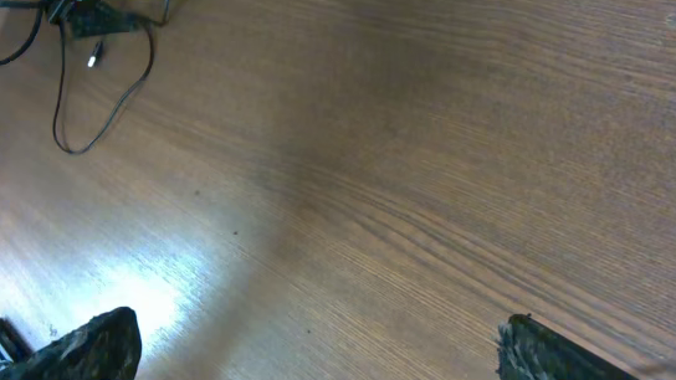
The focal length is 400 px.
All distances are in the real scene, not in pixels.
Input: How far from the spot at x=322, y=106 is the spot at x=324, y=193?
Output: 8.2 cm
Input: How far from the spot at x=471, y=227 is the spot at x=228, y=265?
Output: 22.4 cm
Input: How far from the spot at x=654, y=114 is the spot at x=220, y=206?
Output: 35.6 cm
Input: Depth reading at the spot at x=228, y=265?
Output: 38.3 cm
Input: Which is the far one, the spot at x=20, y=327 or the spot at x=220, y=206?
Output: the spot at x=20, y=327
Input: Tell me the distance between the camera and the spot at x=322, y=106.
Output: 37.2 cm
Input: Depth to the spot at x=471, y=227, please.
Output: 29.9 cm
